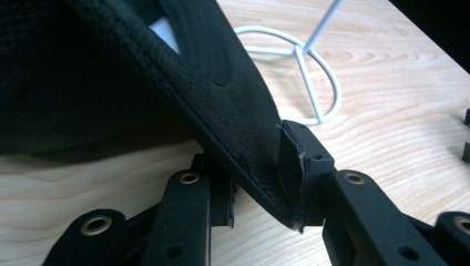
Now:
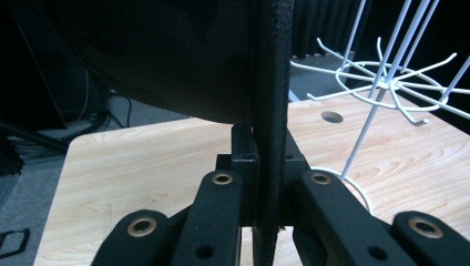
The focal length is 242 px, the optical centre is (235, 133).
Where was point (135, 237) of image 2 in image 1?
on the gripper
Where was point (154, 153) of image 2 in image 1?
out of view
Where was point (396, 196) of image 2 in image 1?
[368, 87]
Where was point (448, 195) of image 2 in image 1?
[420, 98]
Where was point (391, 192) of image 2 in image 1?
[364, 81]
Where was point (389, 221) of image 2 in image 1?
[358, 111]
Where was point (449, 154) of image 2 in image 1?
[423, 60]
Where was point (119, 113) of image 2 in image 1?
out of view
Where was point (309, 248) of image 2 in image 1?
on the gripper
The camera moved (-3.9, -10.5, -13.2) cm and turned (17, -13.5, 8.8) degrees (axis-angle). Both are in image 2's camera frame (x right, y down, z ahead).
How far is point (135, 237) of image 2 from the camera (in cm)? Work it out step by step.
Match in image 1: it moves with the camera, so can't triangulate
Estimated depth ≈ 5.4 cm
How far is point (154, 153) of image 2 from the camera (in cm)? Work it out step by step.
Match in image 1: out of view, so can't triangulate
Estimated depth ≈ 43.6 cm
